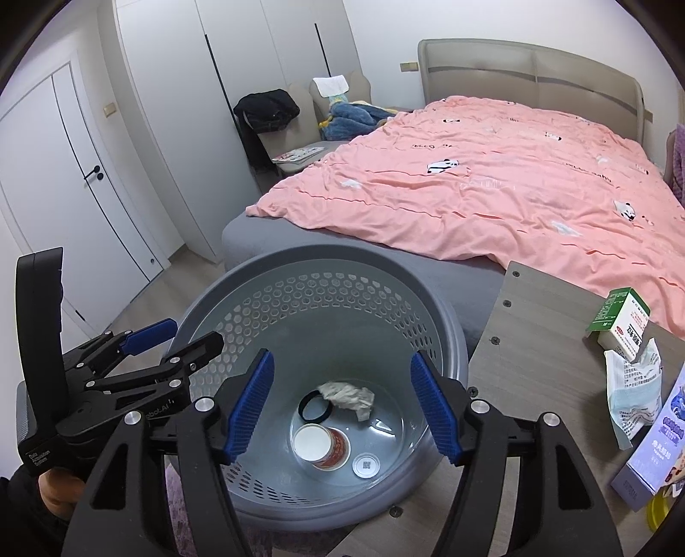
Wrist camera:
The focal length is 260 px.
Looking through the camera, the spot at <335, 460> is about 31.2 cm away.
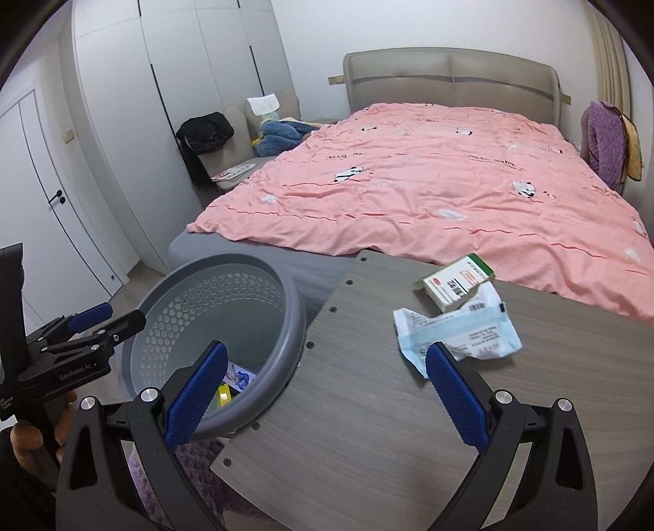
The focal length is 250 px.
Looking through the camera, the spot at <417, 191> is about 59.4 cm away.
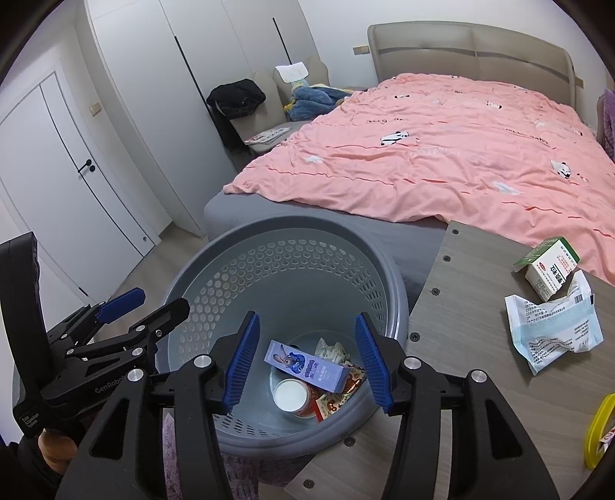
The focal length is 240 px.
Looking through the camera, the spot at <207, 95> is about 124.1 cm away.
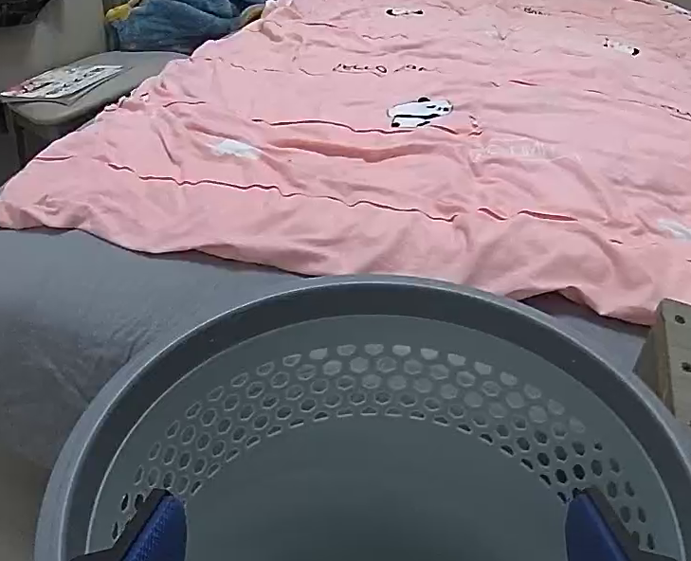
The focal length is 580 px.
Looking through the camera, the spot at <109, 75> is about 121.7 cm away.
